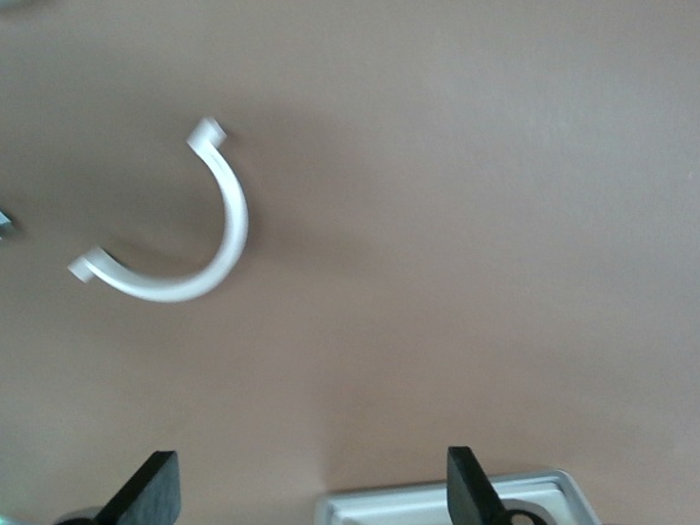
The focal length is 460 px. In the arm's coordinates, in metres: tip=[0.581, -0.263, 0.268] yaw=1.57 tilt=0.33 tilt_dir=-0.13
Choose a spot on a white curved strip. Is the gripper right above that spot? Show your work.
White curved strip: at (96, 263)
Going straight down, the gripper lands at: (343, 235)
Offset right in the image ≈ -0.228 m
Offset up in the image ≈ -0.019 m
Image right, in the arm's axes = (cos(yaw), sin(yaw)) = (cos(1.57), sin(1.57)) = (0.001, 1.000)
Image up, in the arm's axes = (-sin(yaw), cos(yaw)) = (-1.000, 0.001)
Move = offset right × image right + offset up × image up = -0.228 × (0.001, 1.000) + (-0.019) × (-1.000, 0.001) = (0.019, -0.228) m
New position = tip + move = (0.581, -0.263) + (0.019, -0.228) = (0.600, -0.491) m
Distance to move = √(0.019² + (-0.228)²) = 0.229 m
Lined up (within 0.02 m)? 0.229 ≥ 0.02, so no
